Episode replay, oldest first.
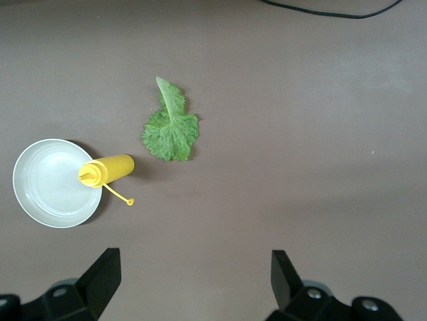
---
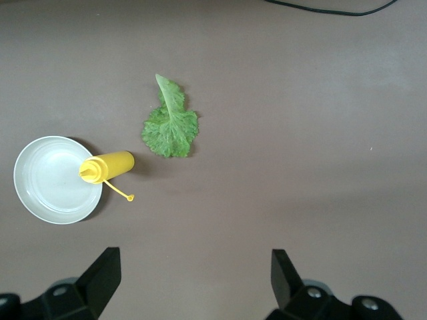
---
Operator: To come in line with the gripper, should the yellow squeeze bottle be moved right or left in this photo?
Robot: Right.
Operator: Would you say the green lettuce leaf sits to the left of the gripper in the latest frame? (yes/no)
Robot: Yes.
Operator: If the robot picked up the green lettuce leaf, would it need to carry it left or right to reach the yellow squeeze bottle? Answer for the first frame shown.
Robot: Left.
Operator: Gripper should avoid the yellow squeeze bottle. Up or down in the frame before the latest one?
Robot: Down.
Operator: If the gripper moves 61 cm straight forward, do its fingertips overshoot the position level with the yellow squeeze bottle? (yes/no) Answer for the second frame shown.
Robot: Yes.
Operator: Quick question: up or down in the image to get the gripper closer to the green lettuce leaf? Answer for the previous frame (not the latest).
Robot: Up.
